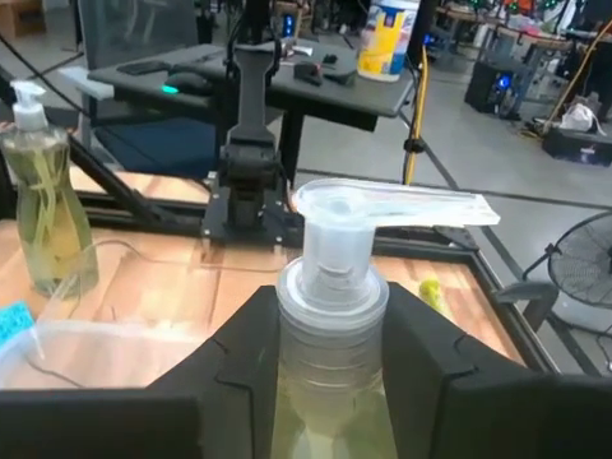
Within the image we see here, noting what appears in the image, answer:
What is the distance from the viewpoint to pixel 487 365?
0.07 m

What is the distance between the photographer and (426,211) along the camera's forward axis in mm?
82

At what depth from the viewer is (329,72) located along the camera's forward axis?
3.316 ft

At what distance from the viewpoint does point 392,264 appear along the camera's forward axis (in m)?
0.65

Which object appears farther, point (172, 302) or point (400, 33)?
point (400, 33)

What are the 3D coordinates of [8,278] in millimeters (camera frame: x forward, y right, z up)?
(493, -373, -62)

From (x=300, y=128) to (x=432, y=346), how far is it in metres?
1.49

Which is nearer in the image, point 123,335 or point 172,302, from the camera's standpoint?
point 123,335

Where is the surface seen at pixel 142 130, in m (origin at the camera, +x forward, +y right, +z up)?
(1.643, -0.668, 0.402)

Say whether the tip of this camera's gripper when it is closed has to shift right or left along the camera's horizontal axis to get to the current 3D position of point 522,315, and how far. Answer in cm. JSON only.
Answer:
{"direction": "right", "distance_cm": 28.7}

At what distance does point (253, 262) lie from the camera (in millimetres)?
597

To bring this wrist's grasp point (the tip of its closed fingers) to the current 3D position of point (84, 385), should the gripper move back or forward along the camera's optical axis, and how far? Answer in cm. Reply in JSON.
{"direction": "forward", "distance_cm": 17.6}

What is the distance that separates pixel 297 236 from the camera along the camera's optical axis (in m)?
0.65

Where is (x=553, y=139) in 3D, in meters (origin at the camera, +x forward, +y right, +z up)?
(3.903, 2.276, 0.827)

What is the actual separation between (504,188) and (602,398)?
3458 millimetres

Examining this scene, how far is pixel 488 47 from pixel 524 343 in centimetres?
544.3

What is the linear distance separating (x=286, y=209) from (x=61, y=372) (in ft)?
1.45

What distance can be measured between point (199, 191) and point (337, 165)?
2.40m

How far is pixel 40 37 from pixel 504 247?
5.57 meters

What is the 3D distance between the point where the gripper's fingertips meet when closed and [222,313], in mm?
418

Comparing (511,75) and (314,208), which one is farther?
(511,75)

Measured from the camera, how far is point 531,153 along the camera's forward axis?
387.8 centimetres

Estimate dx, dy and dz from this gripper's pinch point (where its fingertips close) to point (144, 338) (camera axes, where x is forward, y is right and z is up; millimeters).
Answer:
(165, -114, -55)

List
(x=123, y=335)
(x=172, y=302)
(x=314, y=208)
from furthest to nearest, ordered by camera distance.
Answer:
(x=172, y=302) → (x=123, y=335) → (x=314, y=208)

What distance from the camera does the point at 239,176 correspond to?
0.57m

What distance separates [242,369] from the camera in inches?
2.45

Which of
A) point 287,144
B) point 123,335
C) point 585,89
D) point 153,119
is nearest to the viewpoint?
point 123,335
